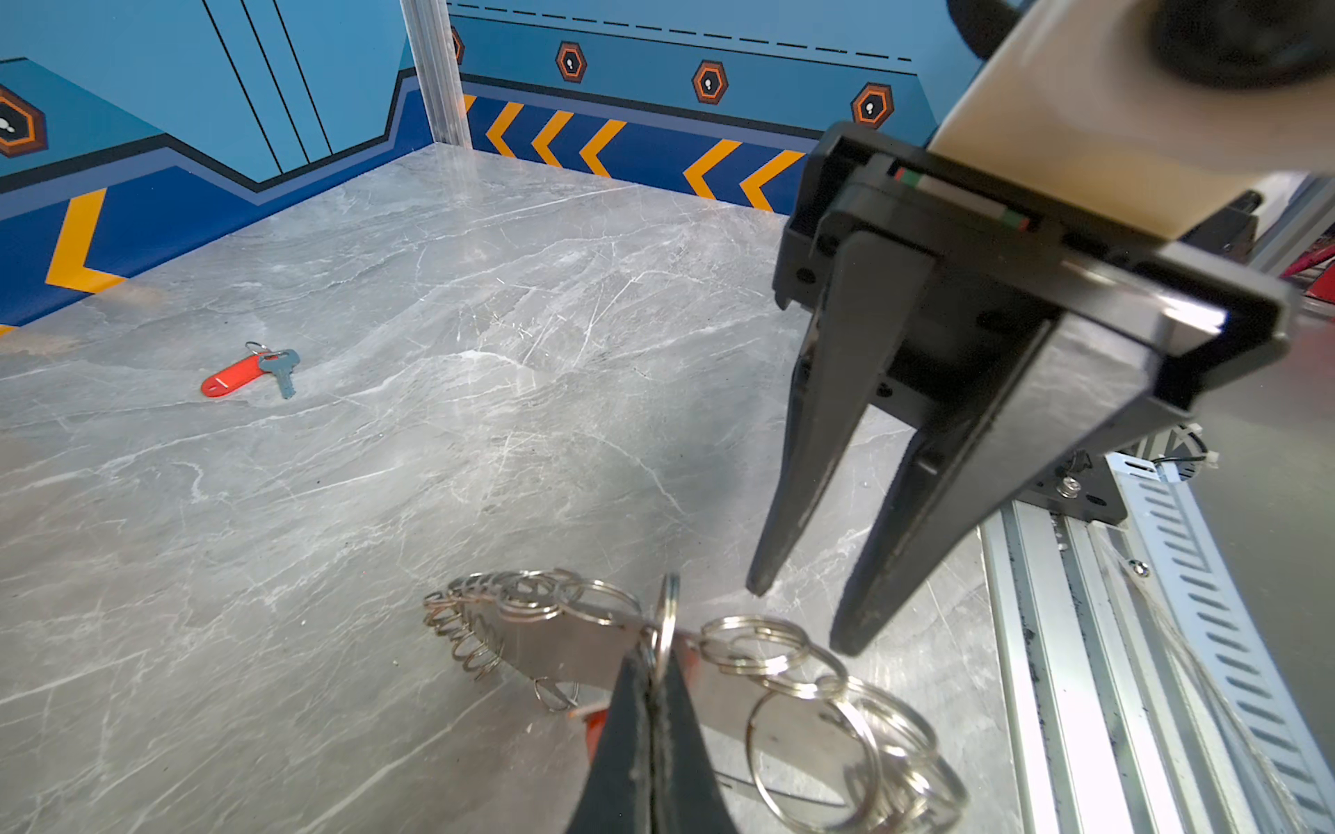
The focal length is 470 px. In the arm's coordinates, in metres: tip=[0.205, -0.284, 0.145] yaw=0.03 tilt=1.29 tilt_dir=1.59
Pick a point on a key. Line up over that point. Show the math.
Key: at (275, 363)
Spot straight below the gripper: (631, 813)
Offset right in the picture ≈ -0.270 m
Offset up in the picture ≈ 0.247 m
Picture right, in the arm's axes = (cos(yaw), sin(yaw)) = (cos(0.03), sin(0.03)) = (1.000, 0.030)
Picture up, in the arm's axes = (-sin(yaw), cos(yaw)) = (-0.030, 1.000)
Move = offset right * picture right + offset up * picture up = -0.270 * (1.000, 0.030) + 0.247 * (-0.030, 1.000) = (-0.277, 0.239) m
New position = tip + move = (0.205, -0.284) + (-0.277, 0.239) = (-0.072, -0.045) m
Length of the move = sqrt((-0.277)^2 + 0.239^2) = 0.366 m
Already lined up (within 0.02 m)? 0.366 >= 0.02, so no
